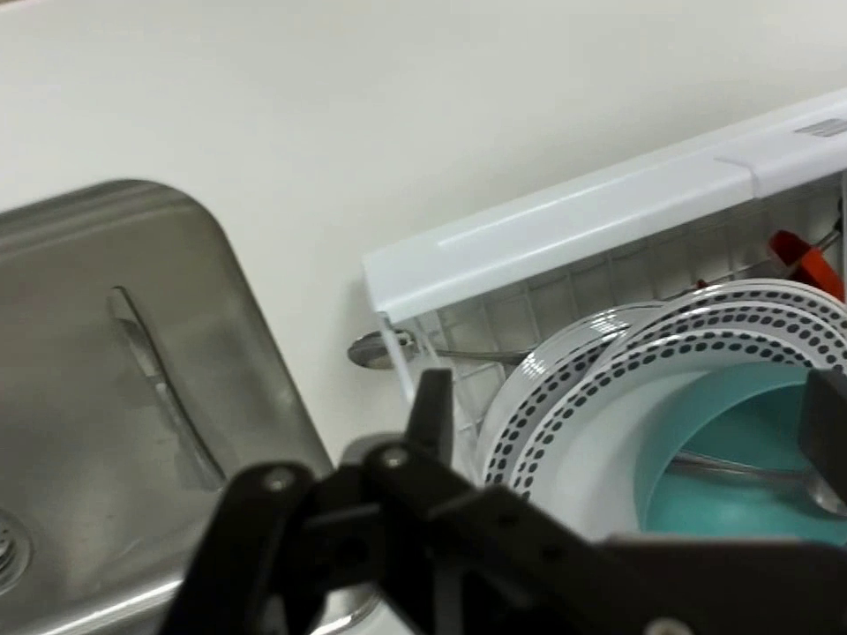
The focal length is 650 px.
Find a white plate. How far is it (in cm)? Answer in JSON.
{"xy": [555, 367], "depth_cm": 45.4}
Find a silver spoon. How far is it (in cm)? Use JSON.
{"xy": [367, 354], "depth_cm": 44.8}
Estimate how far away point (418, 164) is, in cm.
42.5
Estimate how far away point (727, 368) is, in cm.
41.5
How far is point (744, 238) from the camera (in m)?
0.54
